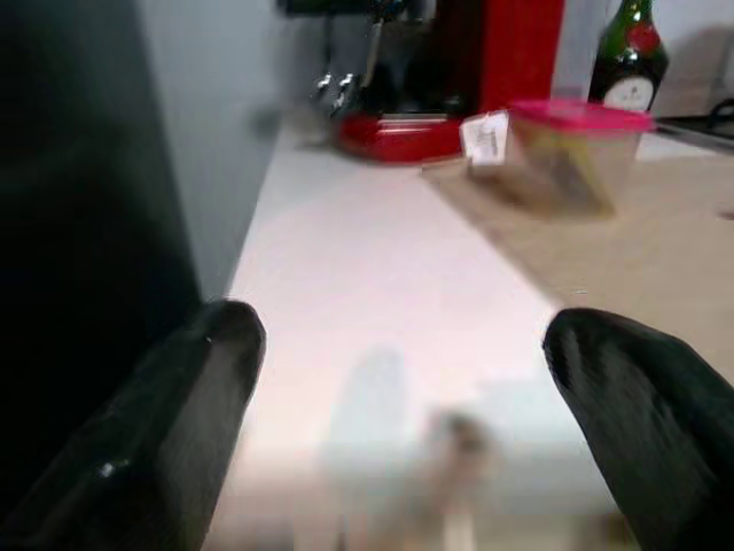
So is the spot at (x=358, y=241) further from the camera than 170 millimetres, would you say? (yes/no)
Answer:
yes
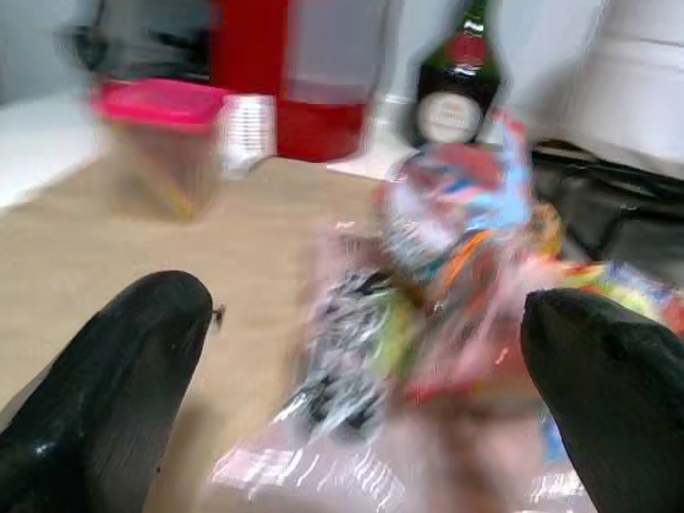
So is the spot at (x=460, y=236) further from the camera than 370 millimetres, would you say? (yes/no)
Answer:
no
